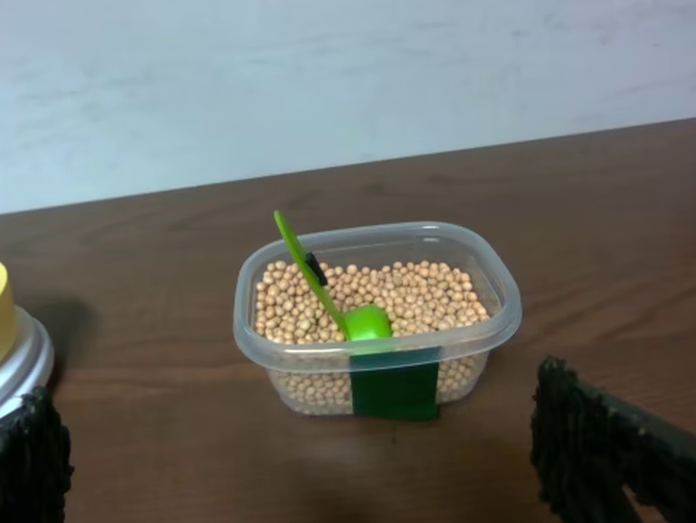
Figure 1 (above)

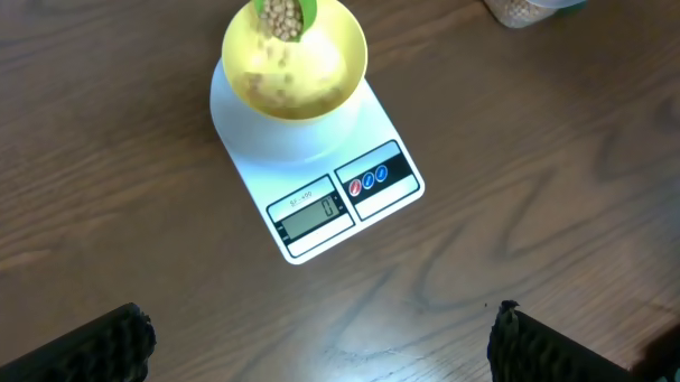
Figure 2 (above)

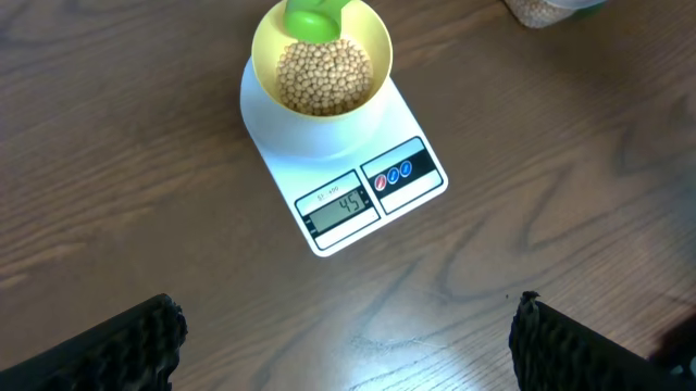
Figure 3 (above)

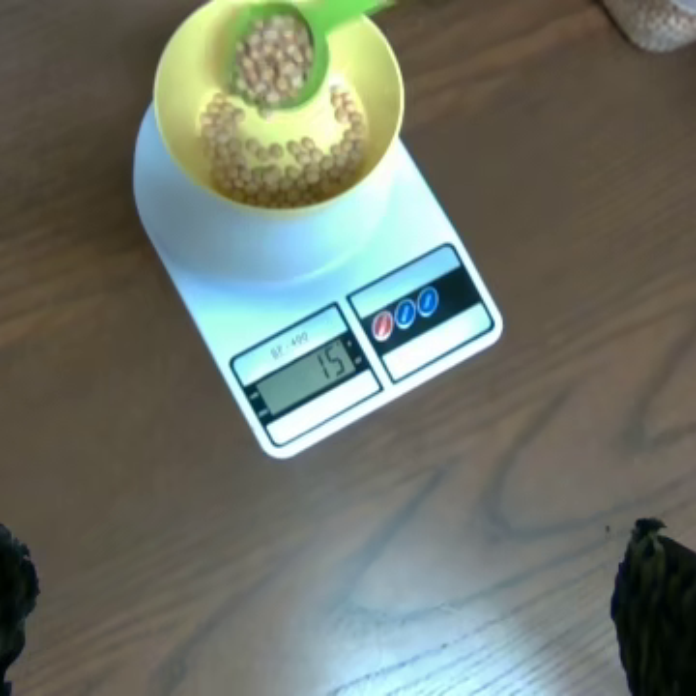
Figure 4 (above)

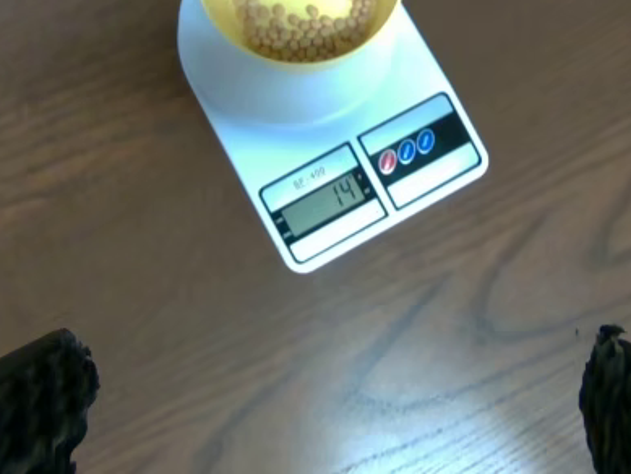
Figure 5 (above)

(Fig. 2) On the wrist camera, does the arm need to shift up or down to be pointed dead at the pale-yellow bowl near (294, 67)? Up
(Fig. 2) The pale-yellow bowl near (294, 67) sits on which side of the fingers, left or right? Left
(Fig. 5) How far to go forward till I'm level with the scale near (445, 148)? 0.253 metres
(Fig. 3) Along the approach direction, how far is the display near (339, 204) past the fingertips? 0.233 metres
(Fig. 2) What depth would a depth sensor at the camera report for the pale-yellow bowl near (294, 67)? 0.335 metres
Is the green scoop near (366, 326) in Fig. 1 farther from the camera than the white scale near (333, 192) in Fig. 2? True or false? False
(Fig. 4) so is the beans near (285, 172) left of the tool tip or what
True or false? True
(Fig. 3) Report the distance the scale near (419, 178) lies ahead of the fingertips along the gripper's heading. 0.251 metres
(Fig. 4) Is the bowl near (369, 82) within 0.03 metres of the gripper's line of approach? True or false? False
